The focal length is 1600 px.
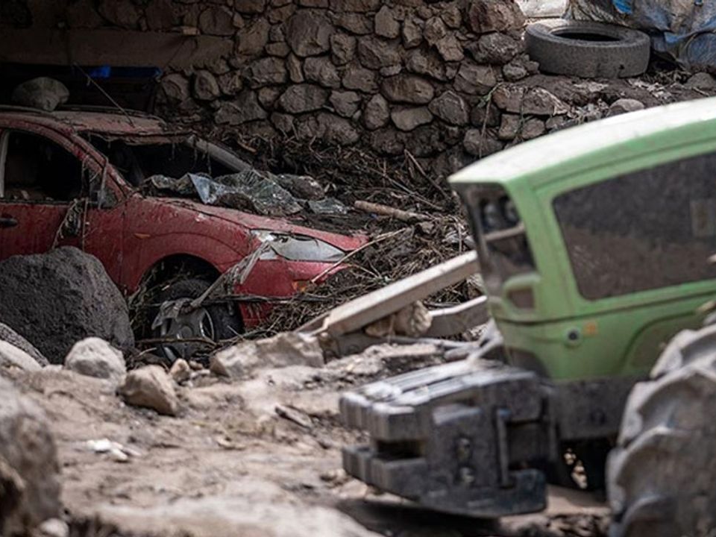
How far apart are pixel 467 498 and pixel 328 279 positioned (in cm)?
522

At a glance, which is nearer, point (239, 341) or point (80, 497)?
point (80, 497)

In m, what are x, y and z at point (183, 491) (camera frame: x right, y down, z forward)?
(-0.64, 0.81, 5.85)

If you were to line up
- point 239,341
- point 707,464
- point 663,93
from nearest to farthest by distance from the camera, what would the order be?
point 707,464, point 239,341, point 663,93

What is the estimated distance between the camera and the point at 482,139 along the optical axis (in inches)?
527

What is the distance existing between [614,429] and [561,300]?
0.50m

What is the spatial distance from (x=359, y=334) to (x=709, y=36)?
7168 mm

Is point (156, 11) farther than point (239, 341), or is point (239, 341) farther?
point (156, 11)

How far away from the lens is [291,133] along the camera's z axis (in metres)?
13.7

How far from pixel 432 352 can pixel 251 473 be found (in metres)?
1.31

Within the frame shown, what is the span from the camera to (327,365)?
7.62 meters

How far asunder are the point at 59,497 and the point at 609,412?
184cm

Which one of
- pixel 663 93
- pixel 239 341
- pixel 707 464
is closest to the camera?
pixel 707 464

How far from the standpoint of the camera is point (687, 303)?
539 centimetres

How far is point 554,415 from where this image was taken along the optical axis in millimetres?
5374

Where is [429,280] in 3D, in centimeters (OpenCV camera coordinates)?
(33, 5, 726)

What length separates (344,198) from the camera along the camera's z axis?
1263 cm

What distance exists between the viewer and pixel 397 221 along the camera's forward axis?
11762mm

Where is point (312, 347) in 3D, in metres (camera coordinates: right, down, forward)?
(-0.22, 0.38, 7.66)

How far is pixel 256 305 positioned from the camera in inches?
408

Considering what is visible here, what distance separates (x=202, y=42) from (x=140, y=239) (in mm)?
3485

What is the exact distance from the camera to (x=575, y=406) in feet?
17.7

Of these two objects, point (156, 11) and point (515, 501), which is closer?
point (515, 501)
